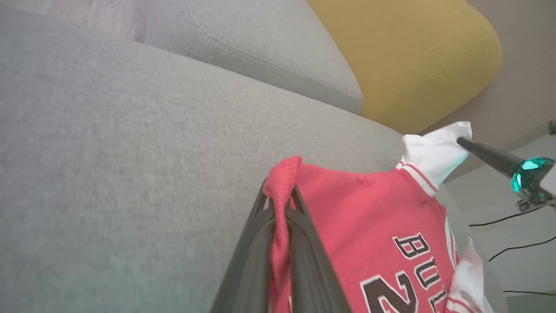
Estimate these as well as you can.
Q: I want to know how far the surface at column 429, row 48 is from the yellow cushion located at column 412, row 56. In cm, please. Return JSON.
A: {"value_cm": 4}
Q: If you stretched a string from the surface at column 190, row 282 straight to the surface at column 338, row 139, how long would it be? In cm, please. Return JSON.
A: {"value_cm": 30}
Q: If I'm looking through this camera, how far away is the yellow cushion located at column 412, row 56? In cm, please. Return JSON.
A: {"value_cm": 59}
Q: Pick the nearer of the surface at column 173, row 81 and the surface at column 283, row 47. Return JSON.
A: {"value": "surface at column 173, row 81"}
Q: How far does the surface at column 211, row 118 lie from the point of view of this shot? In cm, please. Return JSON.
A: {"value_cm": 21}
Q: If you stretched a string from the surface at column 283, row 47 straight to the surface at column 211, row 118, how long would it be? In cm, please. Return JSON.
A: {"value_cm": 39}
